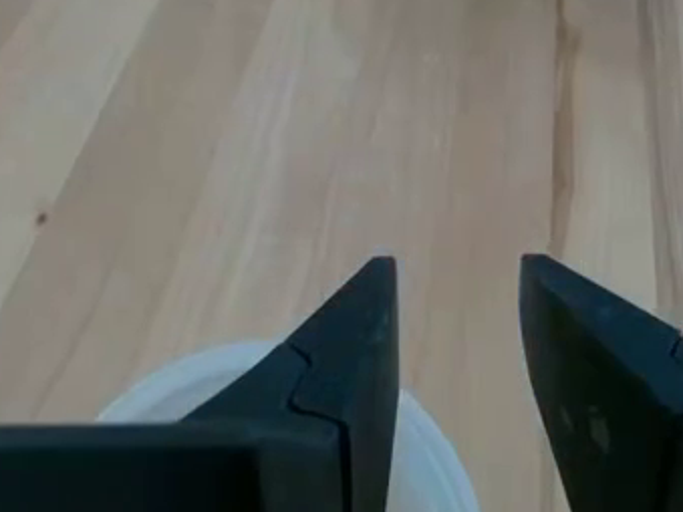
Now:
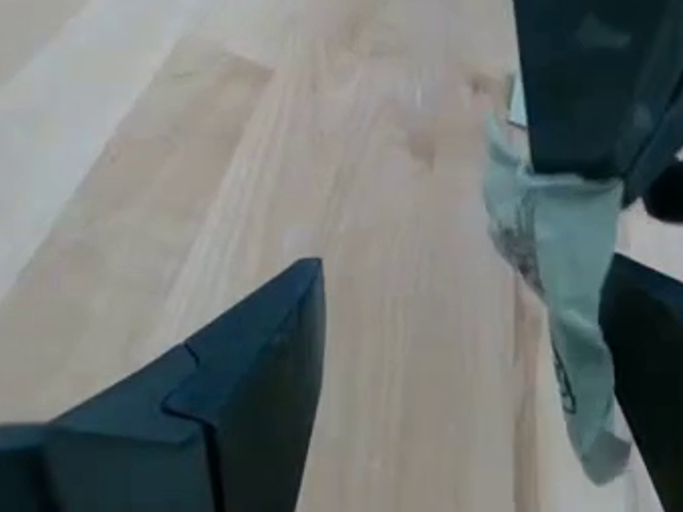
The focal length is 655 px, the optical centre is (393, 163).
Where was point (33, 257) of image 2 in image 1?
[157, 3]
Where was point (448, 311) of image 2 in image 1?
[495, 35]
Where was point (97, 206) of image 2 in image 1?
out of view
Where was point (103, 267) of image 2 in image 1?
[210, 8]
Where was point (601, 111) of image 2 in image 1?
moved
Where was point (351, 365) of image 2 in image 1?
[412, 73]
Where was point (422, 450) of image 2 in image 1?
[473, 131]
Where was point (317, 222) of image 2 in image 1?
out of view
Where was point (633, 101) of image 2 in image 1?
moved
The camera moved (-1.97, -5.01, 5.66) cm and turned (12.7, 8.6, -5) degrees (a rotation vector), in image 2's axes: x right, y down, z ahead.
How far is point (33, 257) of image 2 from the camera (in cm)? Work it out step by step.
Same point in image 1: (157, 3)
Lens distortion: small
Without the rotation = (157, 3) rotated by (-12.7, -8.6, 5) degrees = (58, 121)
Parallax in y = 121 − 257 = -136 px
Pixels from centre = 121 − 163 = -42 px
Depth = (focal length × move down − pixels from centre × move ahead) ÷ parallax = (655 × (-5.01) − (-42) × 5.66) ÷ (-136) = (-3281.55 − (-237.72)) ÷ (-136) = -3043.83 ÷ (-136) = 22.4 cm
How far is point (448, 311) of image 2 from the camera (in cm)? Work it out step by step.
Same point in image 1: (495, 35)
Lens distortion: small
Without the rotation = (495, 35) rotated by (-12.7, -8.6, 5) degrees = (399, 187)
Parallax in y = 187 − 311 = -124 px
Pixels from centre = 187 − 163 = 24 px
Depth = (focal length × move down − pixels from centre × move ahead) ÷ parallax = (655 × (-5.01) − 24 × 5.66) ÷ (-124) = (-3281.55 − 135.84) ÷ (-124) = -3417.39 ÷ (-124) = 27.6 cm
